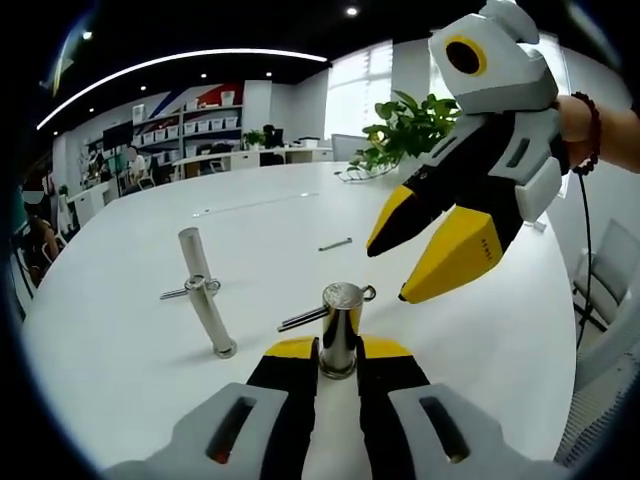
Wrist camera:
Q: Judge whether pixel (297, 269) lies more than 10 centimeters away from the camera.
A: Yes
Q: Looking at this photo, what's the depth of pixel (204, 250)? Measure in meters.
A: 0.242
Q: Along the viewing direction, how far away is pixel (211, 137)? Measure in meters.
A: 4.080
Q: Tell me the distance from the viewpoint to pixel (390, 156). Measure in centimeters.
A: 64.3
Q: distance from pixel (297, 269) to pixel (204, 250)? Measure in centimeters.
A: 13.4
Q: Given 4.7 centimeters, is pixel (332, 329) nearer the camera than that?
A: No
